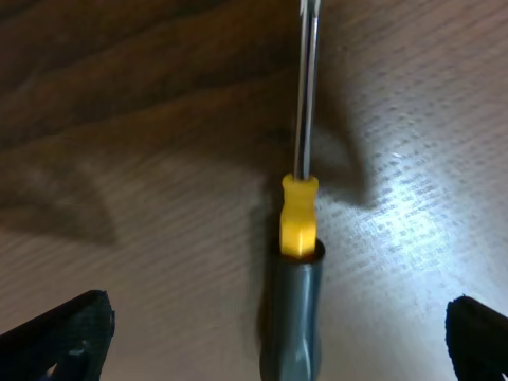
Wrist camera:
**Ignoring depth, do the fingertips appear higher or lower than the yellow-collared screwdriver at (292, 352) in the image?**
higher

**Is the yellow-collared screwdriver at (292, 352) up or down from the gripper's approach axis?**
down

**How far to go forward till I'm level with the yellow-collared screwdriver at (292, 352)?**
0.4 in

